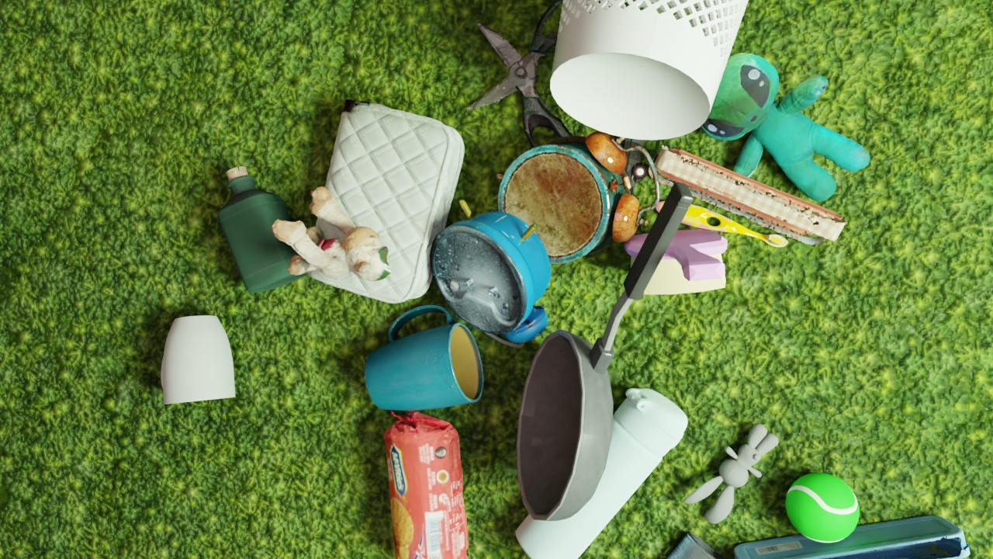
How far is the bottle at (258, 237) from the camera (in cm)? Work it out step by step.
Edge pixels: (233, 167), (281, 286)
Actual span across the view ≈ 13.6 cm
Apparent span = √((281 − 233)² + (286 − 167)²) = 128 px
Focal length ≈ 710 px
Distance = focal length × actual span / apparent span = 710 × 13.6 / 128 = 75.4 cm
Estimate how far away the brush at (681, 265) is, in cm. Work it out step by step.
Edge pixels: (625, 250), (727, 242)
Actual span across the view ≈ 9.0 cm
Apparent span = √((727 − 625)² + (250 − 242)²) = 102 px
Distance = focal length × actual span / apparent span = 710 × 9.0 / 102 = 62.6 cm
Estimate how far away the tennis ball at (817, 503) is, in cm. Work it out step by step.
Edge pixels: (785, 507), (859, 507)
Actual span across the view ≈ 7.2 cm
Apparent span = 859 − 785 = 74 px
Distance = focal length × actual span / apparent span = 710 × 7.2 / 74 = 69.1 cm
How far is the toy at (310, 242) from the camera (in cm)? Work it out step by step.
Edge pixels: (273, 233), (378, 233)
Actual span across the view ≈ 9.8 cm
Apparent span = 378 − 273 = 105 px
Distance = focal length × actual span / apparent span = 710 × 9.8 / 105 = 66.3 cm
